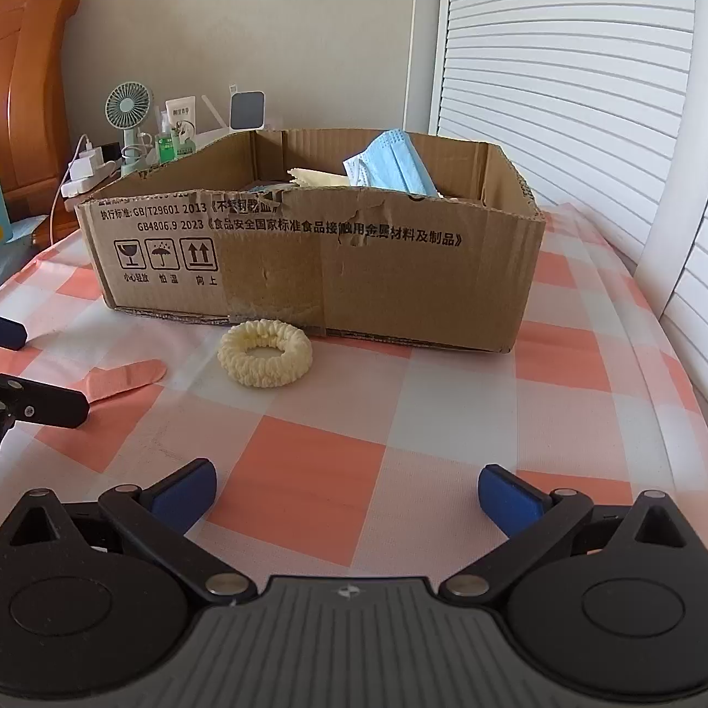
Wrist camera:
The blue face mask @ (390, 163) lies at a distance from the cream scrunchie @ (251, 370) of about 15.4 cm.
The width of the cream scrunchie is 4.7 cm.
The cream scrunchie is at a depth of 18.7 cm.
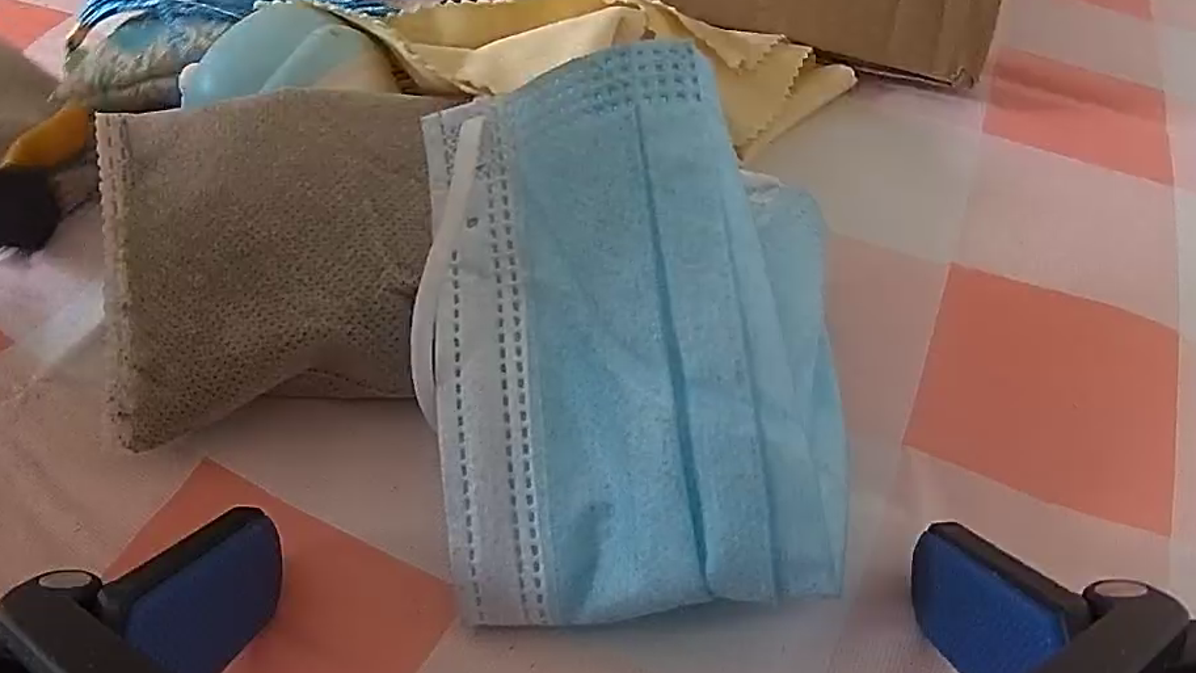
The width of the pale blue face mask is 6.2 cm.
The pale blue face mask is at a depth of 13.8 cm.
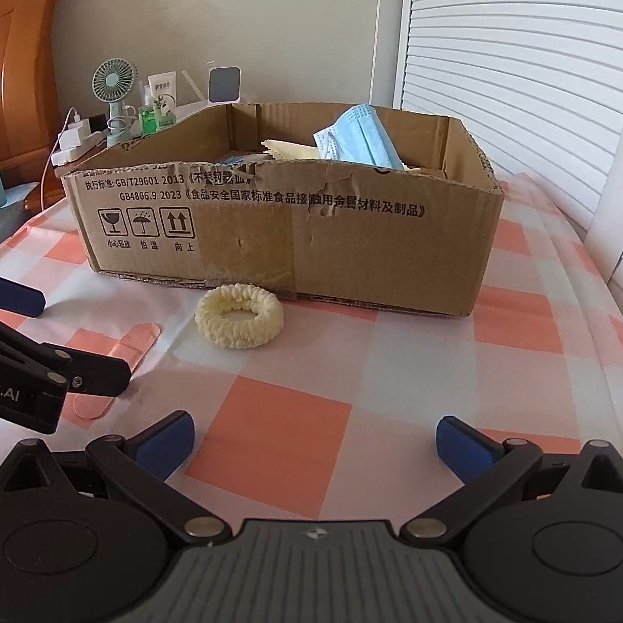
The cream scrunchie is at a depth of 18.5 cm.
